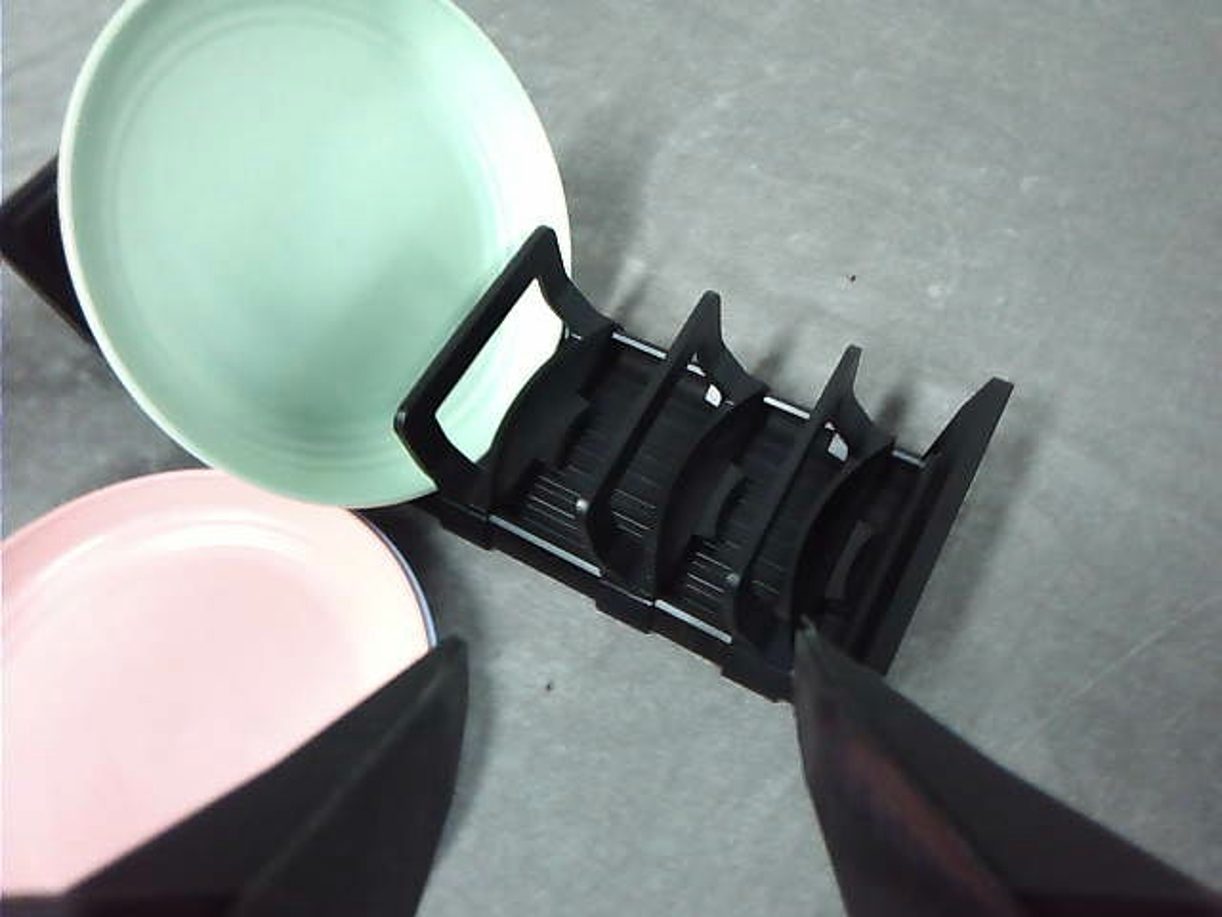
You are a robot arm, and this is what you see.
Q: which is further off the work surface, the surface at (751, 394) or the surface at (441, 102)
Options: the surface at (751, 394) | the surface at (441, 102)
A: the surface at (441, 102)
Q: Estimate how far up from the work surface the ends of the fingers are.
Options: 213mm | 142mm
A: 213mm
